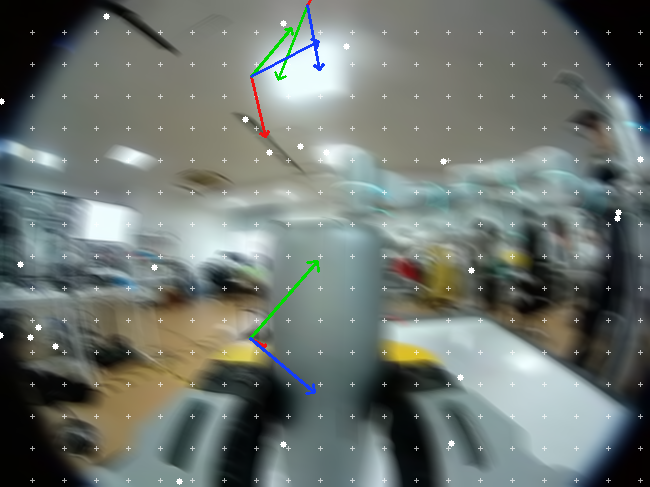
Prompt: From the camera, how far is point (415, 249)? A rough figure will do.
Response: 159cm.

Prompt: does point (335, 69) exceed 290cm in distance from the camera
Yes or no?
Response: No.

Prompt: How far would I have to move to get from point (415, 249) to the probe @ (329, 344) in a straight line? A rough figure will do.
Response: 166cm.

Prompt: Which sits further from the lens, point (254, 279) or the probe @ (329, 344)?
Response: Point (254, 279).

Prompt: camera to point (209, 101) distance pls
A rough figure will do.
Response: 159cm.

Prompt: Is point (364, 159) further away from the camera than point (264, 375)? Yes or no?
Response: Yes.

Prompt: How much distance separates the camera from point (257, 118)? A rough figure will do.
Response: 207cm.

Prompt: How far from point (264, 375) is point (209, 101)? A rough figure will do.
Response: 255cm.

